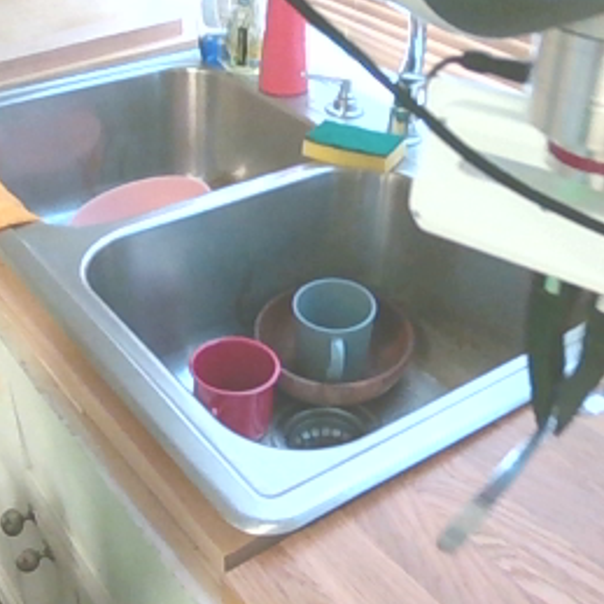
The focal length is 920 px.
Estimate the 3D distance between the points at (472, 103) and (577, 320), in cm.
12.3
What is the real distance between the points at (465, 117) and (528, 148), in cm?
3.7
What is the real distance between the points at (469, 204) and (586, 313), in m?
0.082
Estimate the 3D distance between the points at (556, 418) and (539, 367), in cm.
3.1
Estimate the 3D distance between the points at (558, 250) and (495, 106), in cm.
7.8
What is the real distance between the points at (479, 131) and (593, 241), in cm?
7.9
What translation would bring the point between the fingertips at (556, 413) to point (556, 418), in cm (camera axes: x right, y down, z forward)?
-0.4, 0.1, -1.3
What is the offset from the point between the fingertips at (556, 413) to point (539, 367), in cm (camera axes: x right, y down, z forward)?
-1.5, -2.7, -1.9
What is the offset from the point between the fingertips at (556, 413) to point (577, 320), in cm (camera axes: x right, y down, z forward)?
-0.4, -5.3, -4.7
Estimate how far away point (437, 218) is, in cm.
50.3
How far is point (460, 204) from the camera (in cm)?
48.7
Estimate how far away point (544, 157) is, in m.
0.442
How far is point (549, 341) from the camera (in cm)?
49.0
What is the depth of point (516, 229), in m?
0.469
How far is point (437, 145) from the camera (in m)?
0.483
